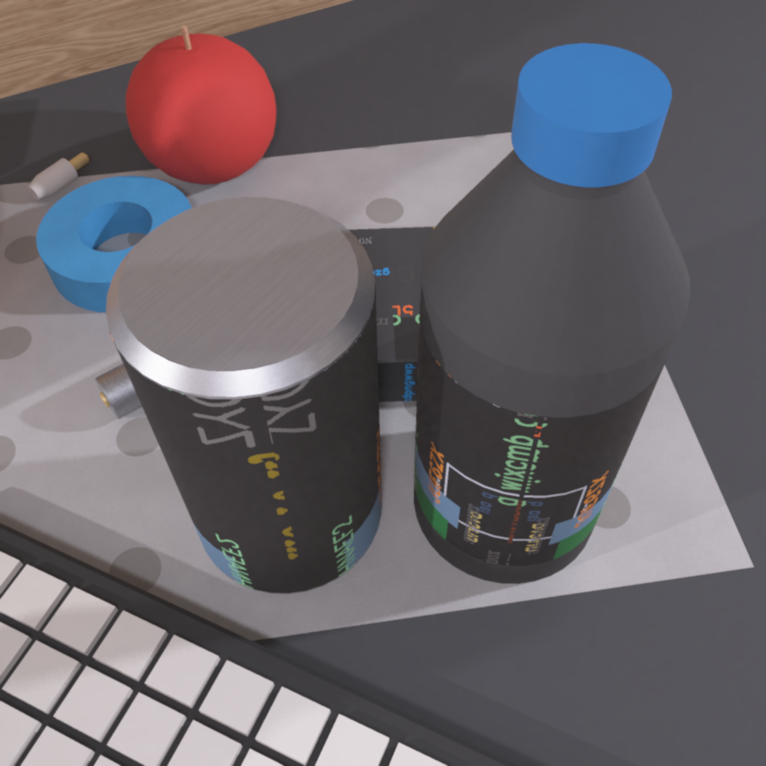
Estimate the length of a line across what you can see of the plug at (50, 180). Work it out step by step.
Physical size ≈ 3.5 cm
Edges: (30, 194), (86, 156)
Apparent size = √((86 - 30)² + (194 - 156)²) = 68 px
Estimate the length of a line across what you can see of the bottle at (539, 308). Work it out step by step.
Physical size ≈ 6.4 cm
Edges: (422, 258), (665, 362)
Apparent size = √((665 - 422)² + (362 - 258)²) = 264 px
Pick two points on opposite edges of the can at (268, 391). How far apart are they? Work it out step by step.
Physical size ≈ 6.3 cm
Edges: (157, 441), (377, 344)
Apparent size = √((377 - 157)² + (441 - 344)²) = 240 px
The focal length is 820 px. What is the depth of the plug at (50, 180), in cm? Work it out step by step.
Distance = focal length × physical size / apparent size = 820 × 3.5 / 68 = 42.2 cm
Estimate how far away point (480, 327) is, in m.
0.19
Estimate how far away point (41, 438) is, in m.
0.32
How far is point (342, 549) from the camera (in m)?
0.26
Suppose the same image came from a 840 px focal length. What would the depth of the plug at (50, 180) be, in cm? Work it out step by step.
Distance = focal length × physical size / apparent size = 840 × 3.5 / 68 = 43.2 cm
